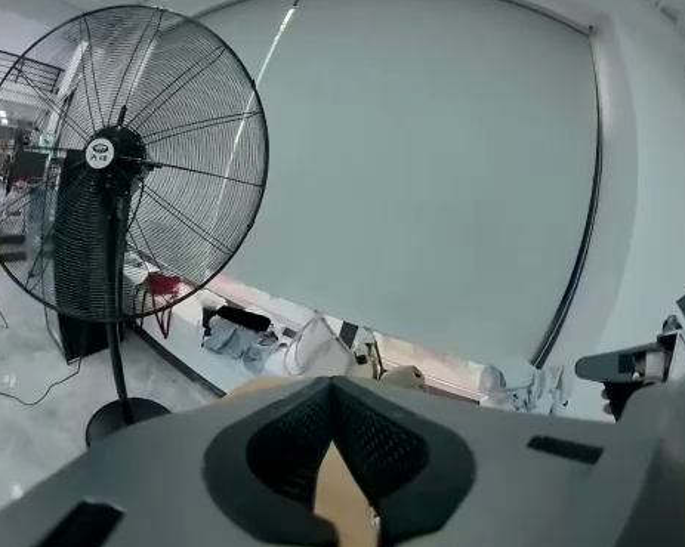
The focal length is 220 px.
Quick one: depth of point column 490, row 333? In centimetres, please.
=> 87.8 cm.
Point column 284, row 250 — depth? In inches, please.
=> 39.4 in.
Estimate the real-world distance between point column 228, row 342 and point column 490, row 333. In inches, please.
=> 44.8 in.
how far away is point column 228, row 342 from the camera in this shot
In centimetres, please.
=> 85.8 cm.
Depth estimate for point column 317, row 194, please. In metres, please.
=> 0.940 m.
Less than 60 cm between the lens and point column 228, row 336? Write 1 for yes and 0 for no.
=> 0
